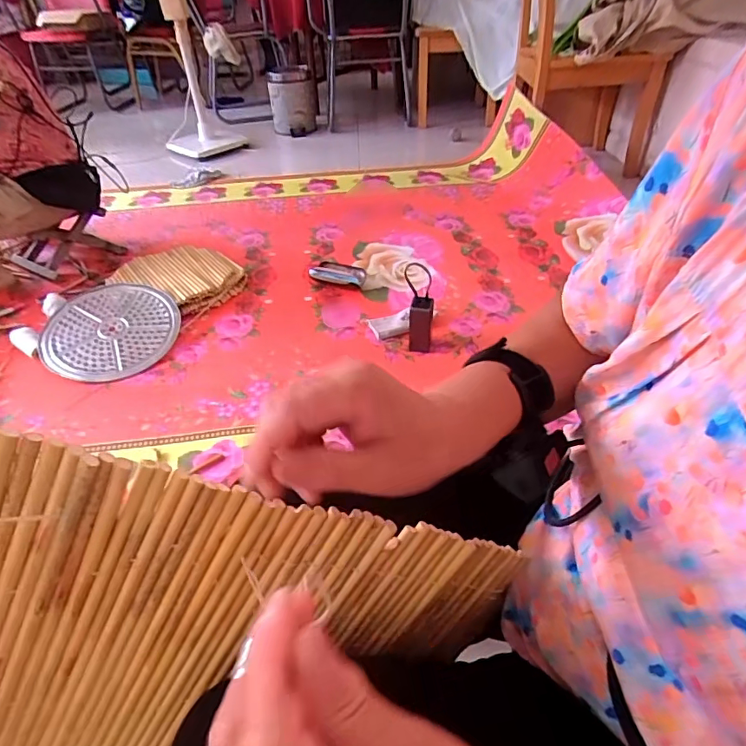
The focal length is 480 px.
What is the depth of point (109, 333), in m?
1.224
